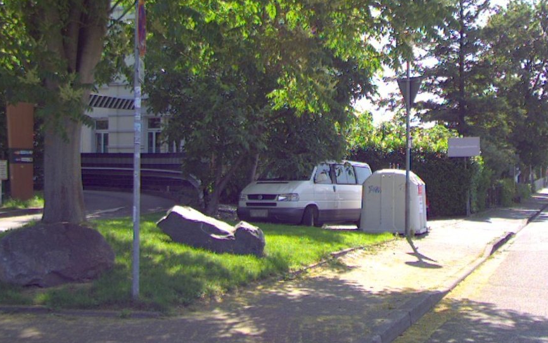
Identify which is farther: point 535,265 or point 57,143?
point 535,265

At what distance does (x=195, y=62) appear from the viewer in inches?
383

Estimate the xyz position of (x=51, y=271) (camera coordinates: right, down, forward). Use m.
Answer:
(-2.29, 0.99, 6.57)

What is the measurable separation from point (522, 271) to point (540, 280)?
2.18 feet

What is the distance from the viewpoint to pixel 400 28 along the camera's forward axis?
9026 millimetres

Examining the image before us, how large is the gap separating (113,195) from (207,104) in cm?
630

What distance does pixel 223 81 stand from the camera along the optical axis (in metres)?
16.0

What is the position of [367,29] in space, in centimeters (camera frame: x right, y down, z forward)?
(148, -214, 974)

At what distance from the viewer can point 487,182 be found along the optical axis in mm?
30638

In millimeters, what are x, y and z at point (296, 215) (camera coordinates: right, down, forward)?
(560, 1002, 14809)

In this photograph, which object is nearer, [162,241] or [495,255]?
[162,241]

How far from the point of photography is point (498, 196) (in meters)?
33.9

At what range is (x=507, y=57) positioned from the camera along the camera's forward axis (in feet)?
128

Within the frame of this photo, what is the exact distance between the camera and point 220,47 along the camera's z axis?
869cm

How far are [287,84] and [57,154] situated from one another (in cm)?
386

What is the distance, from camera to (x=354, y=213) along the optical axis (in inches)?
674

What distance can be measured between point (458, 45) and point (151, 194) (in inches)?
822

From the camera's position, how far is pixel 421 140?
81.6 ft

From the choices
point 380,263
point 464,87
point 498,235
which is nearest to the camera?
point 380,263

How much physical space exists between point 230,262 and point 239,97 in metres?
8.11

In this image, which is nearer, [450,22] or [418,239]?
[450,22]

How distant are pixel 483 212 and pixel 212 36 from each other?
1770cm

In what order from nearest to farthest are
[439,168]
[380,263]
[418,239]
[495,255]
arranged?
1. [380,263]
2. [495,255]
3. [418,239]
4. [439,168]
